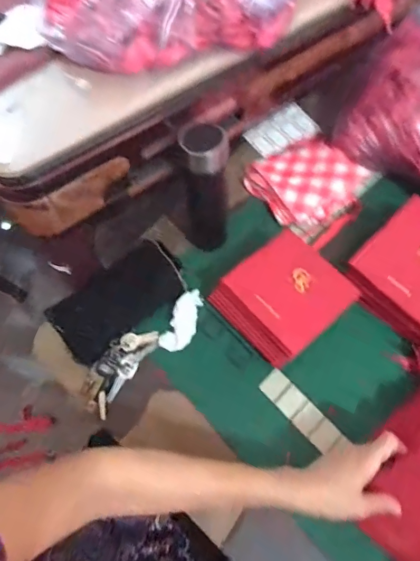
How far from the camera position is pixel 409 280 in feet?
1.88

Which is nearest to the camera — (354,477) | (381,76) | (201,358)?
(354,477)

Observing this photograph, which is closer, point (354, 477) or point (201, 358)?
point (354, 477)

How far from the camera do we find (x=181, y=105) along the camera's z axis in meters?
0.49

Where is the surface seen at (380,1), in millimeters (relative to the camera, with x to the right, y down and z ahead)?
(232, -378, 558)

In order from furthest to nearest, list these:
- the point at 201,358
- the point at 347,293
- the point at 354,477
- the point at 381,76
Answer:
1. the point at 381,76
2. the point at 201,358
3. the point at 347,293
4. the point at 354,477

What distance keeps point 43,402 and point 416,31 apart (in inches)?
42.86

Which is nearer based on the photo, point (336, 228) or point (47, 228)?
point (47, 228)

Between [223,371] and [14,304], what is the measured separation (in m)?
0.74

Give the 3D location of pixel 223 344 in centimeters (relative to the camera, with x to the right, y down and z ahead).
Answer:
(2.0, 9.5, 61.4)

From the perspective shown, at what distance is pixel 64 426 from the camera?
102.4 cm

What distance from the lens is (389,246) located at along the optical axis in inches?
23.28

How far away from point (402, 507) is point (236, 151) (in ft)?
1.97

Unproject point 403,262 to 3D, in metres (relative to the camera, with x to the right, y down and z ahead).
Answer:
(0.275, -0.025, 0.582)

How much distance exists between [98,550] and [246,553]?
0.581ft

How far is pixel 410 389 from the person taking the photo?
0.56 metres

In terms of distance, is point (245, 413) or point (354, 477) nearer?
point (354, 477)

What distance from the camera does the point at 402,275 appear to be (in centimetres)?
57.9

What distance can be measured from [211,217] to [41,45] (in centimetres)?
32.0

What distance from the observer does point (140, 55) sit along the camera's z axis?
1.498ft

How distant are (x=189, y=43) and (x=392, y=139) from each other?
38.7 cm

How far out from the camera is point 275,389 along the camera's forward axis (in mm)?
575

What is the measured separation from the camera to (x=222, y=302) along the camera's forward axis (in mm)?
580
